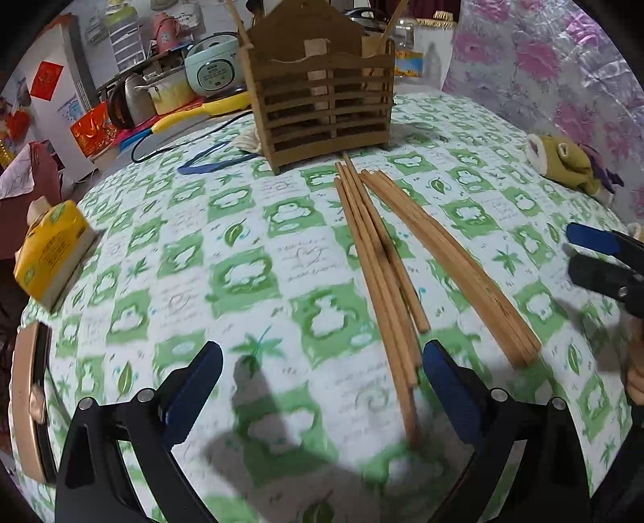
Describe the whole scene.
A table covered in a green and white patterned cloth holds two groups of thin wooden sticks near its middle, with a slatted wooden holder behind them. Black gripper jaws reach in from the bottom edge, and another dark gripper is at the right. Kitchen items and a floral curtain-like sheet are in the background.
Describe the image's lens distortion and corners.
The image has a wide-angle, fisheye look, with dark, rounded corners.
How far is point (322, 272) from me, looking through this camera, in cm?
15.6 cm
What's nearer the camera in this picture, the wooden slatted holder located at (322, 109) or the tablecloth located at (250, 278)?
the tablecloth
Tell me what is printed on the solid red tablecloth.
The tablecloth isn't solid red; it is white with a green pattern of squares, leaves and palm trees.
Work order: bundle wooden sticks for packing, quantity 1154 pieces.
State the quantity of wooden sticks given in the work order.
The work order gives a quantity of 1154 pieces.
